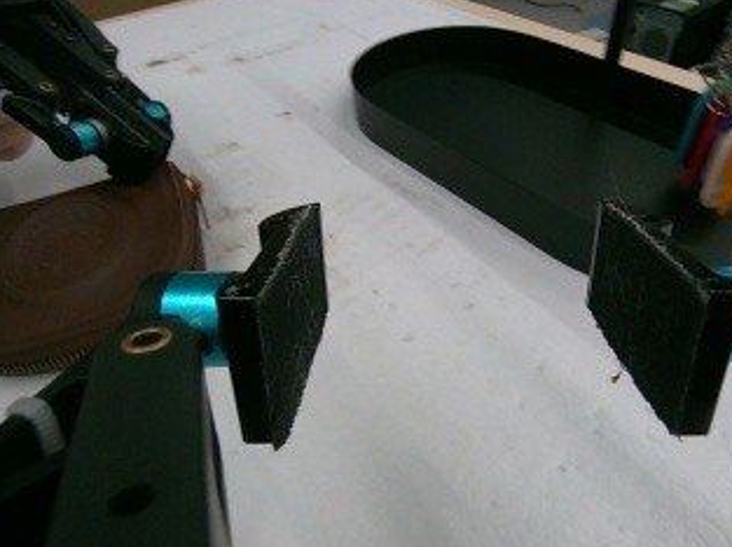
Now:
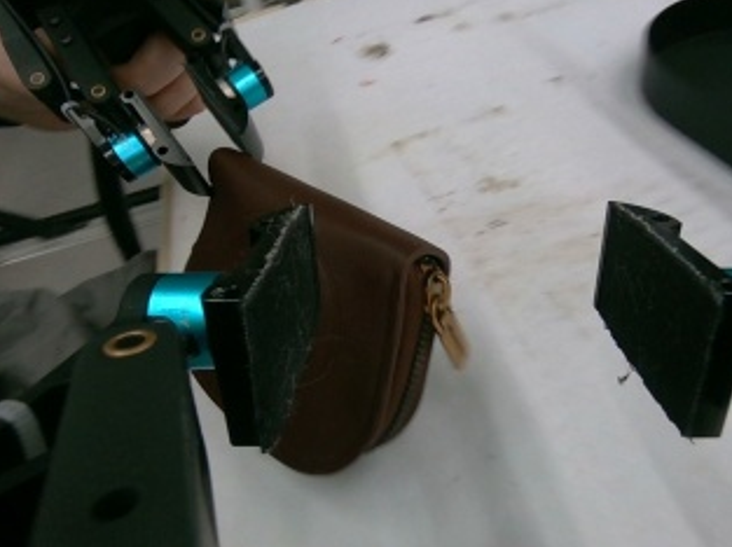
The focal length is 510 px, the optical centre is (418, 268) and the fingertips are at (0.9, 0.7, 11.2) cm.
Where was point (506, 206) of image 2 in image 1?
[241, 231]
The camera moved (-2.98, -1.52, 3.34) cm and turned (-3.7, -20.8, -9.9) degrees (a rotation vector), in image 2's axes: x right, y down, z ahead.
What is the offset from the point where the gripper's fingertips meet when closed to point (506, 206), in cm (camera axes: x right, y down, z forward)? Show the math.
Same point in image 1: (241, 231)
Lens distortion: small
Corrected for the turn = (241, 231) rotated by (3.7, 20.8, 9.9) degrees = (443, 187)
Parallax in x = 443 - 506 = -63 px
Pixels from centre = 443 - 418 = 25 px
Depth = (focal length * move right - pixels from centre * move ahead) / parallax = (510 * (-2.98) - 25 * 3.34) / (-63) = (-1519.8 - 83.5) / (-63) = -1603.3 / (-63) = 25.4 cm
Right of the camera = (x - centre x) * depth / focal length = (506 - 418) * 25.4 / 510 = 4.4 cm
Down from the camera = (y - centre y) * depth / focal length = (206 - 268) * 25.4 / 510 = -3.1 cm
Offset = (right, down, depth) - fingertips = (4.4, -3.1, 25.4) - (0.9, 0.7, 11.2) = (3.5, -3.8, 14.2) cm
Between the fingers? no
